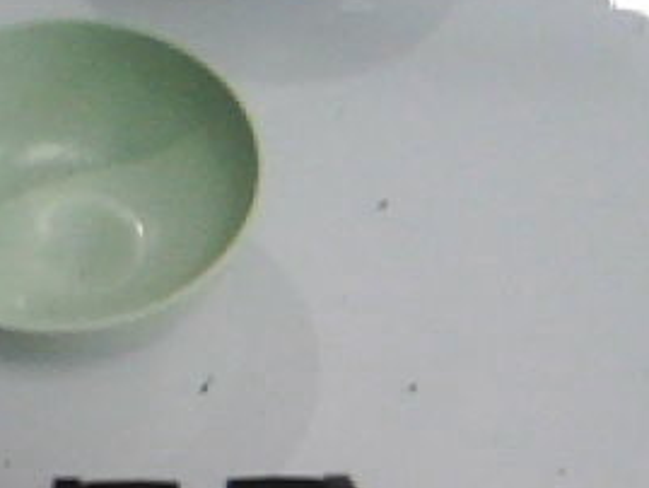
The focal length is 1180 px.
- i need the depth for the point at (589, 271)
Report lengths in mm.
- 461 millimeters
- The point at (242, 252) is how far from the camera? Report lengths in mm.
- 444 millimeters
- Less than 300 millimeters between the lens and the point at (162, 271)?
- no
